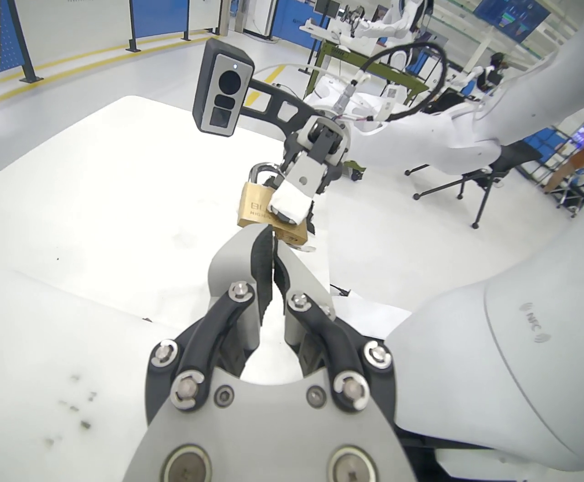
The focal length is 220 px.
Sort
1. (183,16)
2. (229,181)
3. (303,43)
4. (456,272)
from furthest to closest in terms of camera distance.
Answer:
(303,43)
(183,16)
(456,272)
(229,181)

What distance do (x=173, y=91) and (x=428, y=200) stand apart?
272.4 centimetres

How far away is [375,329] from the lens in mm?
621

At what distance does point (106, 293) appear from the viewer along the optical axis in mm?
264

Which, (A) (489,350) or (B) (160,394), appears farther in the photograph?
(A) (489,350)

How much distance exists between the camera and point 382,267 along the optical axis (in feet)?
4.441

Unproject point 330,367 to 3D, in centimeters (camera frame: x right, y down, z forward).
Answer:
(1.6, 3.7, 6.4)

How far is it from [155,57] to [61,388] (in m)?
3.598

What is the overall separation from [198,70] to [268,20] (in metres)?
3.276

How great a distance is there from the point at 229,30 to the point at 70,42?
13.279 ft

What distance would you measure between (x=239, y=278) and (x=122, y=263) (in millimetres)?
277

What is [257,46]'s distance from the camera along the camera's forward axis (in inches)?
166.07

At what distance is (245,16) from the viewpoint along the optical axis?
4.437 m

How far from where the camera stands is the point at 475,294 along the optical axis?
0.838 feet

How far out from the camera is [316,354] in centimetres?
7.5

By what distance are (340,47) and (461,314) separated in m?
1.824

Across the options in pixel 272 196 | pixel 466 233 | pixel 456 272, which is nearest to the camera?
pixel 272 196

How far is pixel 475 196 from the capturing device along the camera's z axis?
8.225ft

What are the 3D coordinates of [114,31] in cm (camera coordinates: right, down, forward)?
(-177.2, -233.1, 213.5)

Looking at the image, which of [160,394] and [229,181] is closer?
[160,394]

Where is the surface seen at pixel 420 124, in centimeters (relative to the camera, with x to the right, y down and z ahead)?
(22.7, -18.6, 32.9)

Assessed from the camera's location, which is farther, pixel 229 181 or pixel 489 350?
pixel 229 181

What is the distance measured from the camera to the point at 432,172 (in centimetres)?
257.8
